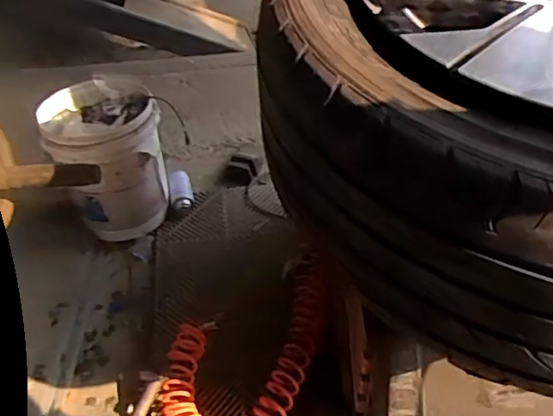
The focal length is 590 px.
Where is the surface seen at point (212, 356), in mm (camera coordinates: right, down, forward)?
(-144, 332, 1321)

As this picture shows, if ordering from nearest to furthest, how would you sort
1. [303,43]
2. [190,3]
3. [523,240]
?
[523,240] < [303,43] < [190,3]

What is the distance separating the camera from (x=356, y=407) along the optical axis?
109.6 centimetres

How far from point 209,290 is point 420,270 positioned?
1.082 metres

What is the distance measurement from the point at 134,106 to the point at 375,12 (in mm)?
1092

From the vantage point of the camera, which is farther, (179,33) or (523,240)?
(179,33)

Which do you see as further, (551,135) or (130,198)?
(130,198)

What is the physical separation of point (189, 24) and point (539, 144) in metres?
2.331

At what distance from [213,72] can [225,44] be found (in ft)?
1.052

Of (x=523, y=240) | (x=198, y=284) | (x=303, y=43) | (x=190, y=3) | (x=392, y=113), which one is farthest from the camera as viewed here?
(x=190, y=3)

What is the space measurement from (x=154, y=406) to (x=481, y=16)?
1.028 metres

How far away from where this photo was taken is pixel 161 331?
143.8cm

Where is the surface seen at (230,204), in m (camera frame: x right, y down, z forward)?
(-0.129, -0.011, 1.651)

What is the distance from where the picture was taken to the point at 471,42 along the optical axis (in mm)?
481

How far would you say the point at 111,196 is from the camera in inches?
59.99

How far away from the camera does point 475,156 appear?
413mm

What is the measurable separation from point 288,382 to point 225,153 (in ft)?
2.748

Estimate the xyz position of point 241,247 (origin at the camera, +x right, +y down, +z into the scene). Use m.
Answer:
(-0.093, 0.107, 1.572)

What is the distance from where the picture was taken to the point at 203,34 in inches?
98.81

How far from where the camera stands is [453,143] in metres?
0.422

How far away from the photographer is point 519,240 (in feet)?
1.320

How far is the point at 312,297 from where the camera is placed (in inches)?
52.82

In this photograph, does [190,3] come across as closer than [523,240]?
No
